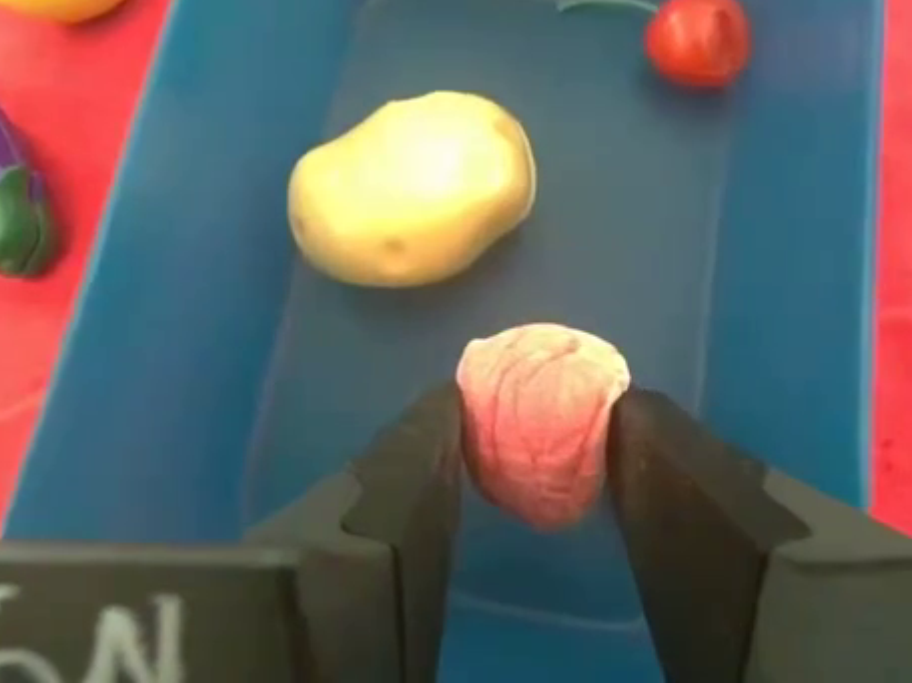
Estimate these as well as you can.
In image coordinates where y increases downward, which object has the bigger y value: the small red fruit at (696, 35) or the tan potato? The tan potato.
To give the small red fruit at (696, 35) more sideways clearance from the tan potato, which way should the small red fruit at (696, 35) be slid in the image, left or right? Right.
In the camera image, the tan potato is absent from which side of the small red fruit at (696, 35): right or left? Right.
